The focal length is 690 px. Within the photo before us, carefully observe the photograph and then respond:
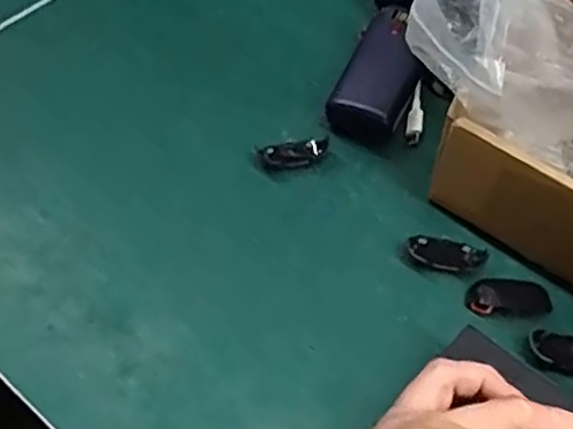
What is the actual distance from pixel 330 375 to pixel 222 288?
7.2 centimetres

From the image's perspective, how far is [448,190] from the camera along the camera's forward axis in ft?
1.233

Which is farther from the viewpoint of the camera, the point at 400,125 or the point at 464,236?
the point at 400,125

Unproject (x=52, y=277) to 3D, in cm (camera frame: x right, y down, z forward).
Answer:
(-12.3, 3.3, 36.2)

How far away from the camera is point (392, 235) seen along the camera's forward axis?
0.380 meters

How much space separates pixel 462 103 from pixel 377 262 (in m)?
0.095

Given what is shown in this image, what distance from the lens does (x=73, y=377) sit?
32.6cm

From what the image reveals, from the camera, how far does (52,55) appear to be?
0.445 m

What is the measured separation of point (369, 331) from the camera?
350mm

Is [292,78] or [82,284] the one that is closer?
[82,284]

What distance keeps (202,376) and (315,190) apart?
0.126 metres

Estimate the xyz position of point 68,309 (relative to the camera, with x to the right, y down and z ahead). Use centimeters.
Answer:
(-11.1, 4.8, 35.1)

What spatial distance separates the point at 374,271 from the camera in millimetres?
366

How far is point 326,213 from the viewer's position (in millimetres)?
387

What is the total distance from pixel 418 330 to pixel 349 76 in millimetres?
164

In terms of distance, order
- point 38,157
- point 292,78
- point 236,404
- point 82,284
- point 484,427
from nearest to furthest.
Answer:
point 484,427 < point 236,404 < point 82,284 < point 38,157 < point 292,78

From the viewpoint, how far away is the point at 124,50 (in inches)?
18.09

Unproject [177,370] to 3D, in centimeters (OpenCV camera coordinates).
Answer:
(-5.3, 7.7, 33.7)

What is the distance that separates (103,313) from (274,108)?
170mm

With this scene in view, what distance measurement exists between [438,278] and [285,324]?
8.6cm

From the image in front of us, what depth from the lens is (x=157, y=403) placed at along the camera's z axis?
1.060ft

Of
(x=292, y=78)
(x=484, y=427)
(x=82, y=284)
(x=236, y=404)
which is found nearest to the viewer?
(x=484, y=427)

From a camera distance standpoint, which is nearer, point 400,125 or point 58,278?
point 58,278
